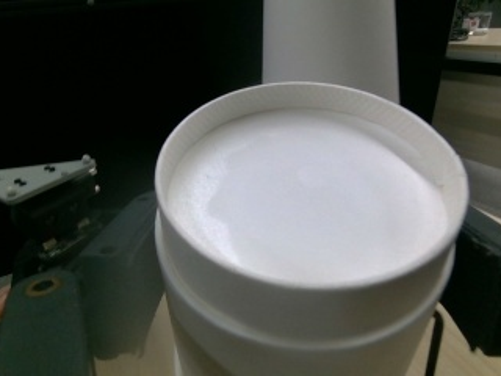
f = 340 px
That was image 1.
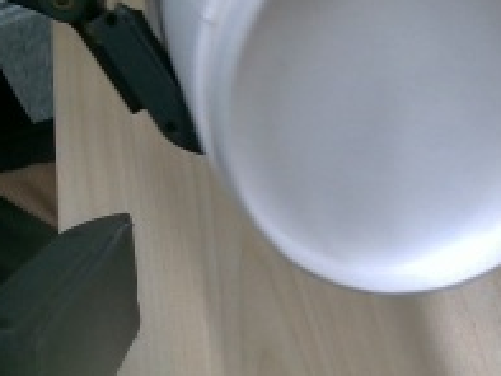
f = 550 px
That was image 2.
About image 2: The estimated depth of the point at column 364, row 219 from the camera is 88 mm.
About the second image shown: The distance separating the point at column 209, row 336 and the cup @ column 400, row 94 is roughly 132 mm.
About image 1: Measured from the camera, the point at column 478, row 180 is 1825 mm away.
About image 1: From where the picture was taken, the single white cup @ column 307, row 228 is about 71 mm away.
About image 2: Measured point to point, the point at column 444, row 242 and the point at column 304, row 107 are 33 mm apart.
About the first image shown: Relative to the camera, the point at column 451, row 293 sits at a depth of 85 mm.
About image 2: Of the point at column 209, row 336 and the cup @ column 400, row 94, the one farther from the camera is the point at column 209, row 336.
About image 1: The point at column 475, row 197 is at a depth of 1716 mm.
